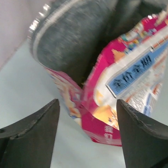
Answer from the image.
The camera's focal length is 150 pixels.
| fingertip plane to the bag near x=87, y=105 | 2.7 centimetres |
